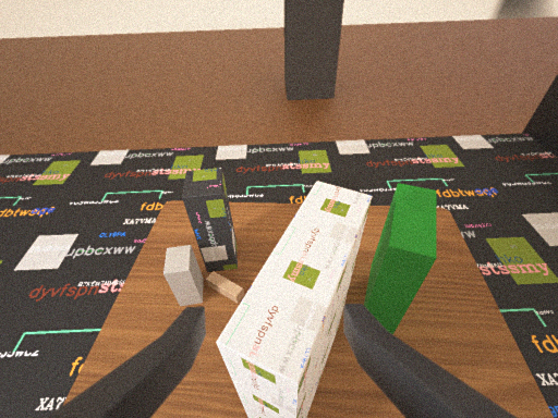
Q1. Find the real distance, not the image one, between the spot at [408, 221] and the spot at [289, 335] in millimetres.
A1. 205

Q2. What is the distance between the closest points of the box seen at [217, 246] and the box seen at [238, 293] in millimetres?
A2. 12

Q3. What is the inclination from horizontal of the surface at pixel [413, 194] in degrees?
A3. 0

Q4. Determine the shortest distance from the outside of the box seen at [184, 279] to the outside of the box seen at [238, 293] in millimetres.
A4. 8

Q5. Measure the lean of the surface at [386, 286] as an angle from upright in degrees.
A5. 0

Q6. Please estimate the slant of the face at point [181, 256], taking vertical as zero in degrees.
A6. 90

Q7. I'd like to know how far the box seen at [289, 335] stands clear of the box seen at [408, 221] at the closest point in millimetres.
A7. 28

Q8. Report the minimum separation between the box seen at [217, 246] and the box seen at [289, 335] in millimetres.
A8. 127

